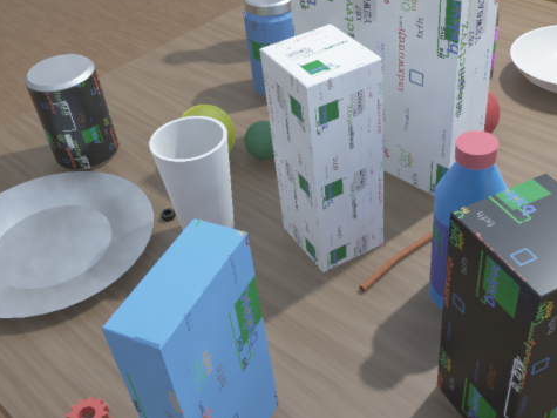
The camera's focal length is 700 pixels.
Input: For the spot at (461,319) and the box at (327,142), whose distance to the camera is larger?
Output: the box at (327,142)
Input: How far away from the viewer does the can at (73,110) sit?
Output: 29.3 inches
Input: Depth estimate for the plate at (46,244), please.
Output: 27.5 inches
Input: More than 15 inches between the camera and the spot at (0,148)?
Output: yes
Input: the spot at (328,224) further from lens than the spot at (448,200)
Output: yes
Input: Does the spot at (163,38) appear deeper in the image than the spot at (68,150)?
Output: yes
